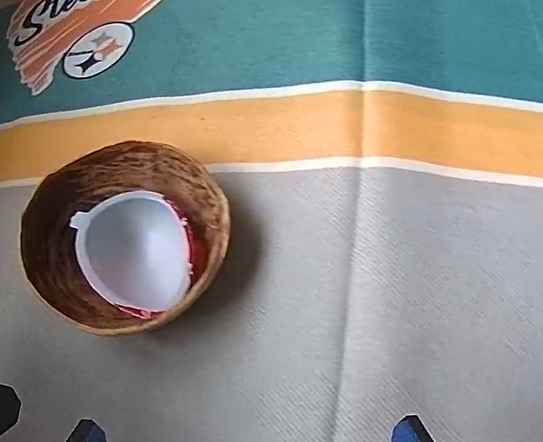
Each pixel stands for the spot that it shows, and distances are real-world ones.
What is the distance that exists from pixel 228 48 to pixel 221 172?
96 millimetres

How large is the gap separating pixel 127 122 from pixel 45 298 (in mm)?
132

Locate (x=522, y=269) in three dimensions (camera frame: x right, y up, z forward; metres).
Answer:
(0.118, -0.018, 0.197)

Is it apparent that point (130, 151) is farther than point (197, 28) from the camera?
No

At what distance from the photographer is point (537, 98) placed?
236 mm

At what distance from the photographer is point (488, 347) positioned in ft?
0.605

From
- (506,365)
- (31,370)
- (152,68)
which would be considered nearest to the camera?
(506,365)

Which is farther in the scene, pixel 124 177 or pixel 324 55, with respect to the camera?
pixel 324 55

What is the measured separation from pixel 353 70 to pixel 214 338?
0.553 feet

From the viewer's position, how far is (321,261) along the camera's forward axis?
0.216 m

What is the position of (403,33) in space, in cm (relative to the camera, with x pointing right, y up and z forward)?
(8.2, 12.1, 27.0)

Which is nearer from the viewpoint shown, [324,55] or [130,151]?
[130,151]

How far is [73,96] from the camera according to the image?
30.5cm

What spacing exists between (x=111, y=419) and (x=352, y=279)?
134 mm

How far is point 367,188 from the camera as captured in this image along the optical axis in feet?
0.743

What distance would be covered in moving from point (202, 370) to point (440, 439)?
11.2 centimetres

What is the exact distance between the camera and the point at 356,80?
25.7 cm

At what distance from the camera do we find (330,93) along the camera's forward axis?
0.840ft

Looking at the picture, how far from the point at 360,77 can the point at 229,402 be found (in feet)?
0.616

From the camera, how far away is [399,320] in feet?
0.647

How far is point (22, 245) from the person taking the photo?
0.664 ft

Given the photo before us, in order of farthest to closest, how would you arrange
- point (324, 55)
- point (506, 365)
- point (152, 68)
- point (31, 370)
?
point (152, 68) → point (324, 55) → point (31, 370) → point (506, 365)

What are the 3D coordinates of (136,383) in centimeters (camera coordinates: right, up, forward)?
(-6.5, -7.7, 20.7)
